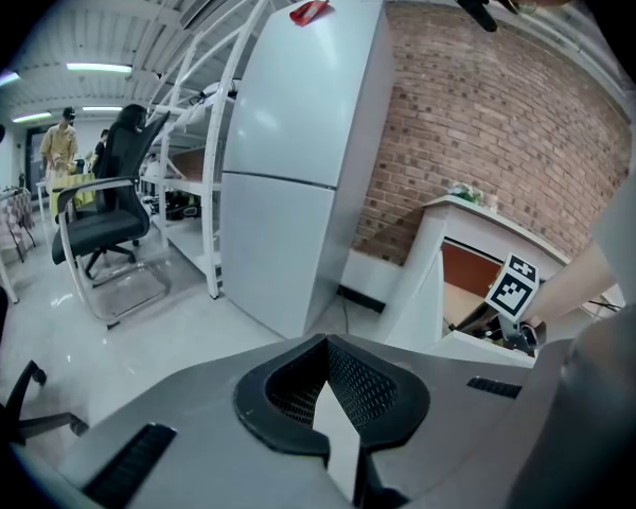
the refrigerator at (297,176) z-depth - 0.436 m
point (372,198) z distance from camera - 0.908 m
point (240,148) distance from viewpoint - 0.501 m
point (178,265) range from camera - 0.979 m
distance point (372,198) to the refrigerator at (297,176) - 0.621 m
point (324,322) distance from lens - 0.859 m
estimated depth of point (302,213) - 0.461 m
